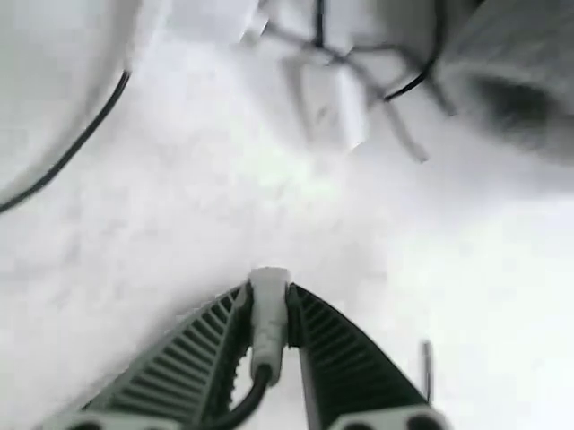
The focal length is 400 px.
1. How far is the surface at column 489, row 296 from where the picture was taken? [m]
roughly 0.375 metres
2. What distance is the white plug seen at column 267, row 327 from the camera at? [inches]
roughly 4.5 inches
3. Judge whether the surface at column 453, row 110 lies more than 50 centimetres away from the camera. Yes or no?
no
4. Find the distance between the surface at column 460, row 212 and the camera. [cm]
roughly 35.3 centimetres
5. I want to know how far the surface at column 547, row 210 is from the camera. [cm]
roughly 43.2 centimetres
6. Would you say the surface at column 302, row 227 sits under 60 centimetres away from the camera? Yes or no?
yes
